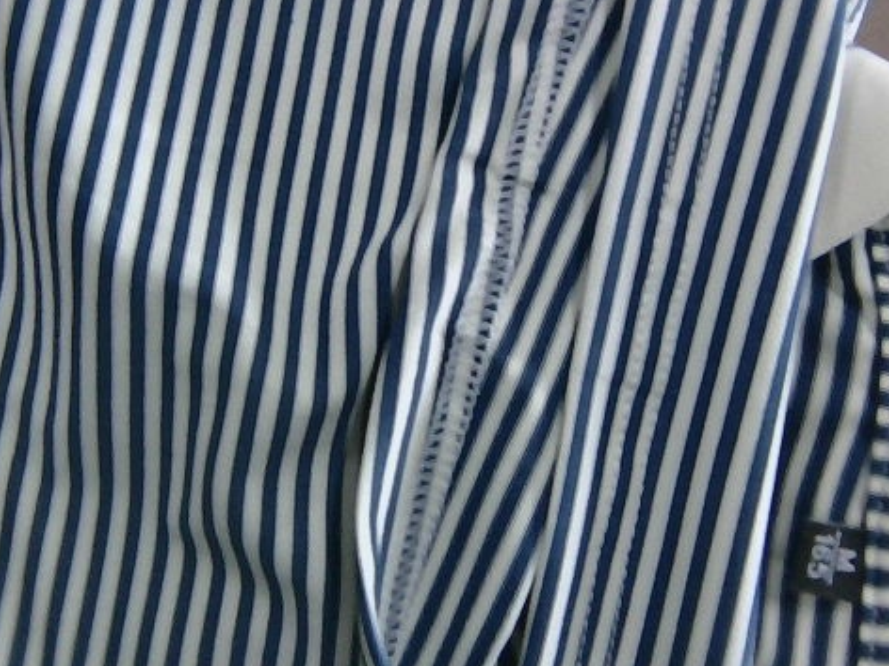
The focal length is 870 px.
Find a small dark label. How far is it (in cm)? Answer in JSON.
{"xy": [825, 563], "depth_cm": 16.5}
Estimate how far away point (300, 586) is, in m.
0.165
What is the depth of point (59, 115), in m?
0.166
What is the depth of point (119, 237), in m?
0.166
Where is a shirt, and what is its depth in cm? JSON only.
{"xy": [307, 315], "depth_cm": 16.9}
